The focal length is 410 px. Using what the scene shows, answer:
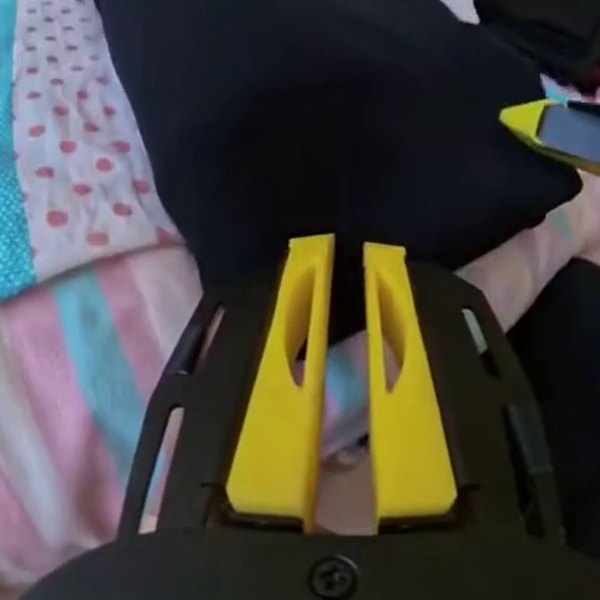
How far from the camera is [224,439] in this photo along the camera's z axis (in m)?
0.075

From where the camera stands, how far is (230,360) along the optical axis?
88mm

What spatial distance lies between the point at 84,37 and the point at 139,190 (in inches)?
6.59

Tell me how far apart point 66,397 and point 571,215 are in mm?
397

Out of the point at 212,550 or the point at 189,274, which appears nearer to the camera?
the point at 212,550

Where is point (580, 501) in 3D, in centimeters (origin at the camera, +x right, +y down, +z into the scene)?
(16.7, 13.0, 20.1)

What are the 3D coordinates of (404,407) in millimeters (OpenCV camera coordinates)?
(20, 21, 77)

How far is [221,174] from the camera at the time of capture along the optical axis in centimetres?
15.4

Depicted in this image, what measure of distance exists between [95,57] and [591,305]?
0.410 m

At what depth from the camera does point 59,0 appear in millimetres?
248

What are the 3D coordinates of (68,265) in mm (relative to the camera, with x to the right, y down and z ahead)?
(-90, -11, 147)

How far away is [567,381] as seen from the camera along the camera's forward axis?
0.831ft

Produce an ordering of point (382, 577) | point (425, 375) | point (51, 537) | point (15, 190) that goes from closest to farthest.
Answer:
point (382, 577) < point (425, 375) < point (51, 537) < point (15, 190)

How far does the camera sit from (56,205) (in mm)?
157

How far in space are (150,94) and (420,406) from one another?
0.565 ft

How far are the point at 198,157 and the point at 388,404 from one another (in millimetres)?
123

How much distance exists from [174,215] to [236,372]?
99 millimetres

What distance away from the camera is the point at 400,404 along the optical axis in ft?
0.255

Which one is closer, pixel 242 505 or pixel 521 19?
pixel 242 505

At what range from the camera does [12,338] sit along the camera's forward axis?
13.1cm

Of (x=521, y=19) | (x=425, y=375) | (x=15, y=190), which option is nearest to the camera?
(x=425, y=375)

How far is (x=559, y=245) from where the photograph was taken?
0.309m
